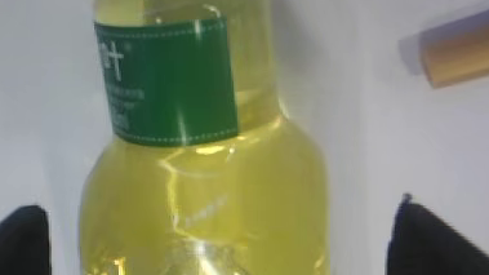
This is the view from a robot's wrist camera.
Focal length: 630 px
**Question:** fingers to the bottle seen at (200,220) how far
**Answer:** 14 mm

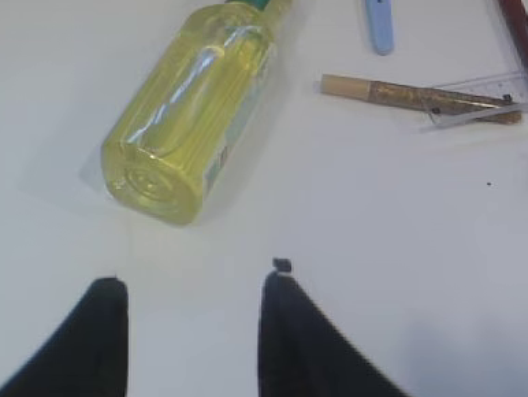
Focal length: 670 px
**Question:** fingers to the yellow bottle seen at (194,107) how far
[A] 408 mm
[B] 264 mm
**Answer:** B

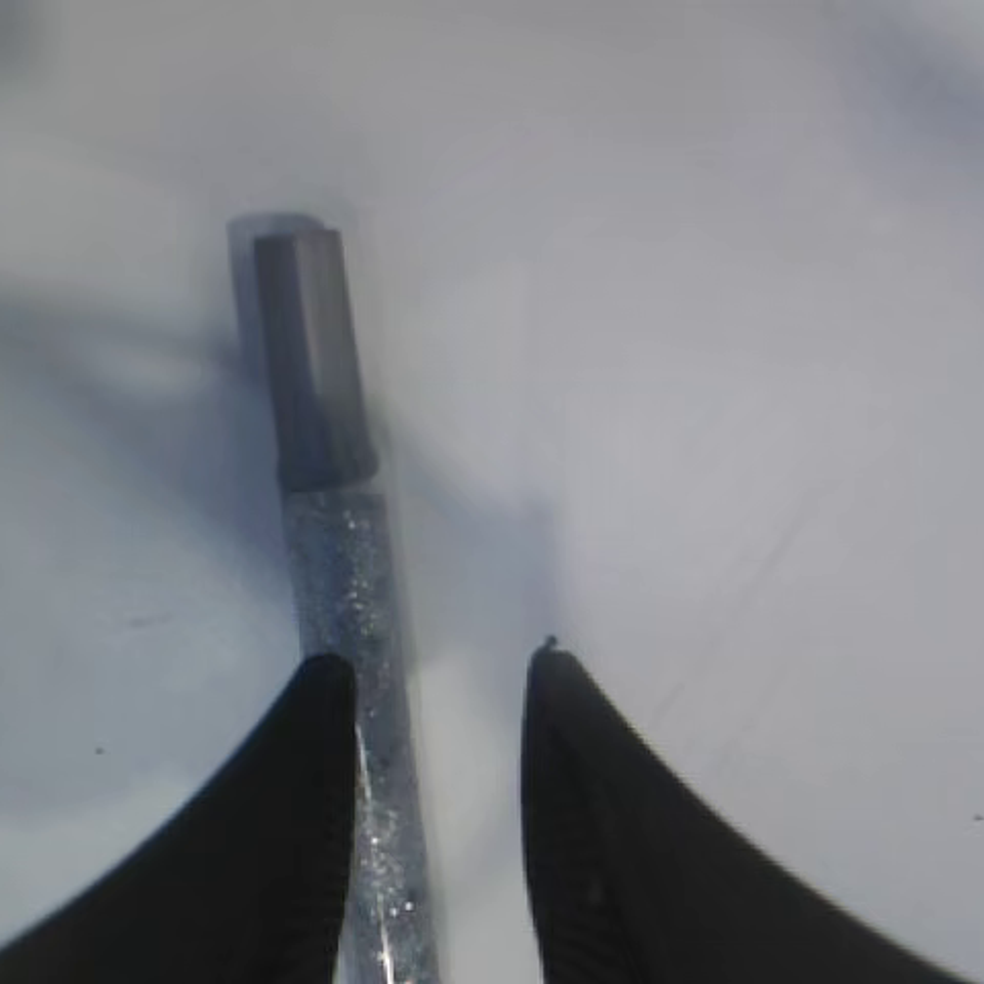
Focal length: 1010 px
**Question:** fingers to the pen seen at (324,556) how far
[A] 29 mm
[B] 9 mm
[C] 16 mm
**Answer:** A

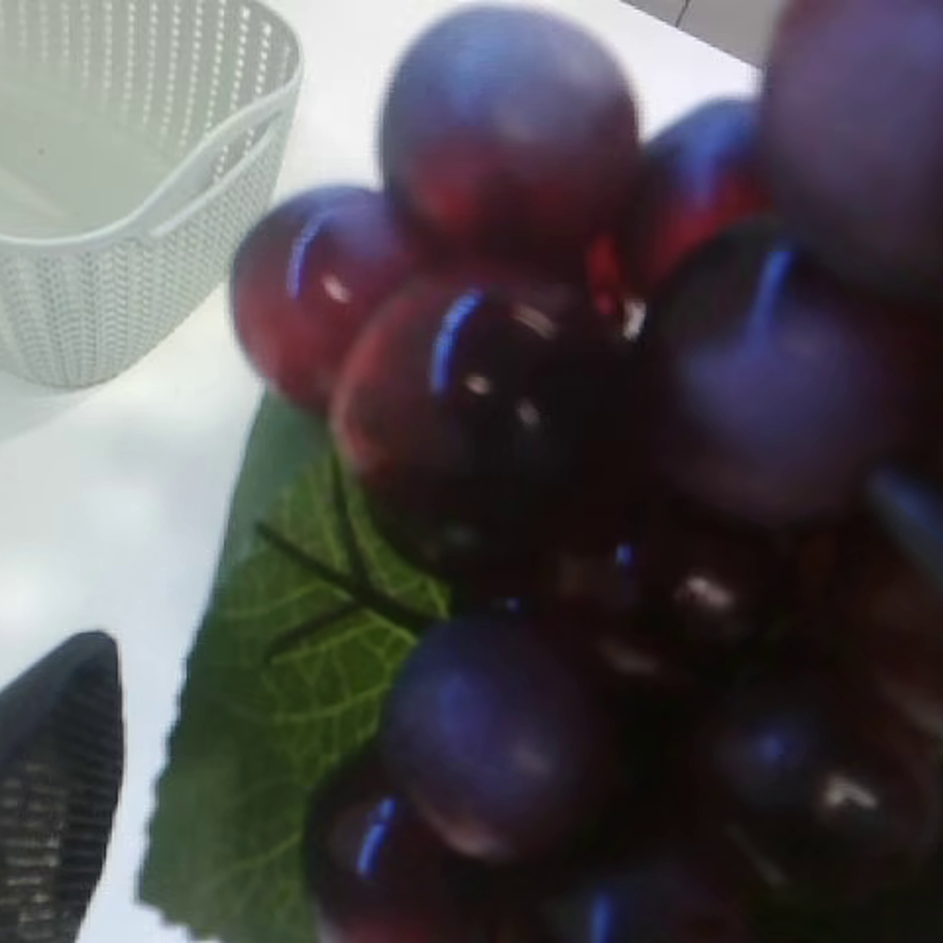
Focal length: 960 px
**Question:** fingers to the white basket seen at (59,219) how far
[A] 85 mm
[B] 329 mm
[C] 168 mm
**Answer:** B

